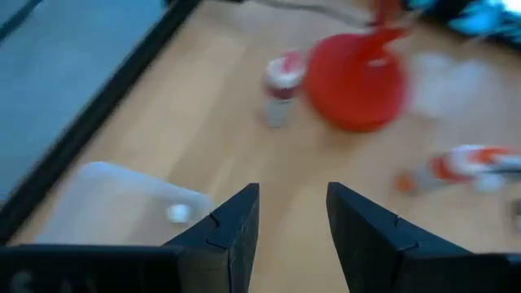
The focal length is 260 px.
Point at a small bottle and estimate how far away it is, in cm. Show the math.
Position in the image: (286, 68)
Endpoints: (265, 82), (295, 93)
Apparent size = sqrt((295 - 265)**2 + (93 - 82)**2) = 32 px
Actual size ~ 3.3 cm
Depth = focal length * actual size / apparent size = 260 * 3.3 / 32 = 26.8 cm
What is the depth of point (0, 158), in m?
0.793
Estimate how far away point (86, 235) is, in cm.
26.5
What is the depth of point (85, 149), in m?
0.296
